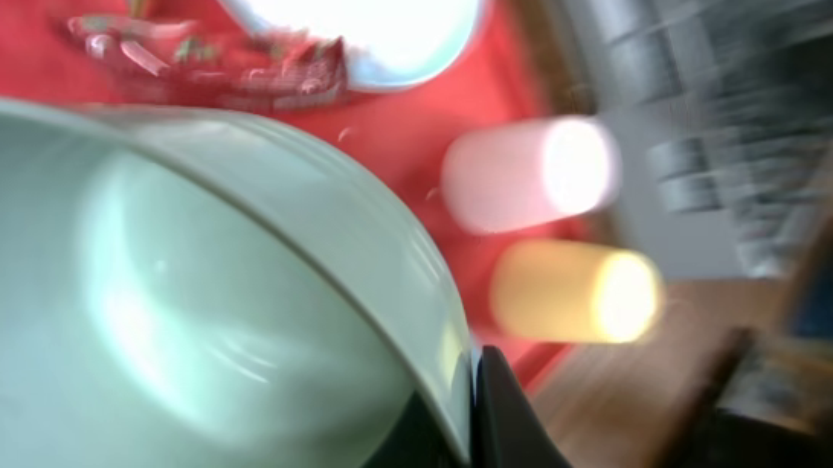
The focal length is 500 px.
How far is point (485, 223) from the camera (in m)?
0.321
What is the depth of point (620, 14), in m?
0.372
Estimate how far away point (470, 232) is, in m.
0.321
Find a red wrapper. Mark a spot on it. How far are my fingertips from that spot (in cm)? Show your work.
Where the fingertips would meet: at (469, 370), depth ~ 9.5 cm
Red wrapper: at (278, 72), depth ~ 21.9 cm
Forward = object depth - fingertip depth = 21.9 - 9.5 = 12.4 cm
Right of the fingertips ~ -8.6 cm
Down from the fingertips ~ -8.8 cm
Distance = sqrt(forward**2 + right**2 + down**2) = sqrt(12.4**2 + (-8.6)**2 + (-8.8)**2) = 17.5 cm
